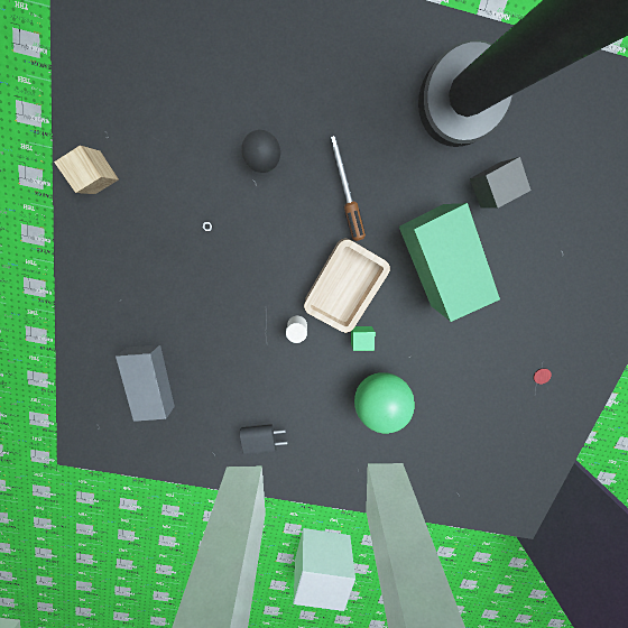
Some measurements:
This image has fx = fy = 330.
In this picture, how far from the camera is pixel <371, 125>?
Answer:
35.3 centimeters
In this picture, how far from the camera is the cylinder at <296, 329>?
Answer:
38.8 centimeters
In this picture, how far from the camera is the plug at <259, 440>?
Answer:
44.7 centimeters
